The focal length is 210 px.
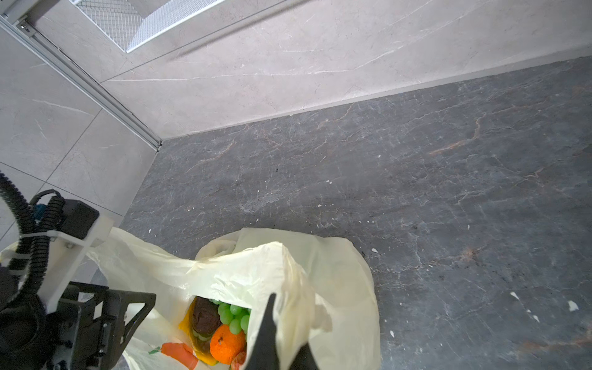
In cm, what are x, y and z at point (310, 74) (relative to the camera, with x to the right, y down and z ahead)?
(6.6, -25.3, 50.5)

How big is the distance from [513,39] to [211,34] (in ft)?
1.971

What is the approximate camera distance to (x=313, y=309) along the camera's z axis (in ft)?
0.269

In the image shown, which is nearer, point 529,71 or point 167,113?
point 529,71

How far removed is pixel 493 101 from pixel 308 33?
0.373m

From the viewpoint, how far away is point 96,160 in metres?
0.654

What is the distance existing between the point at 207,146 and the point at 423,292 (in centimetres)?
62.2

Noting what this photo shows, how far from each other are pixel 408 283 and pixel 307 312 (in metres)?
0.294

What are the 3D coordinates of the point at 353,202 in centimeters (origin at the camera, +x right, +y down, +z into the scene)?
(13.1, 3.1, 38.9)

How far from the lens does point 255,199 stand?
480 millimetres

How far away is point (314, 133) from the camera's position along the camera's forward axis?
0.509 m

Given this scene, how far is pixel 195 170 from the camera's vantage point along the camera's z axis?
0.620 m

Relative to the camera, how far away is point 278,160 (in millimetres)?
509

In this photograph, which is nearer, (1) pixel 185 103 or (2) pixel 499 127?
(2) pixel 499 127

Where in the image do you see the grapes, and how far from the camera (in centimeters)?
[237, 316], 31.5 centimeters

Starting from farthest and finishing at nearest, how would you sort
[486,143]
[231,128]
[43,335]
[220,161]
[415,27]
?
[231,128]
[220,161]
[415,27]
[486,143]
[43,335]

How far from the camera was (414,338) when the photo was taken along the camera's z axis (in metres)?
0.270

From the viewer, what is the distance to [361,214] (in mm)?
373

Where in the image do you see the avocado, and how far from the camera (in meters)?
[205, 315], 0.338 meters
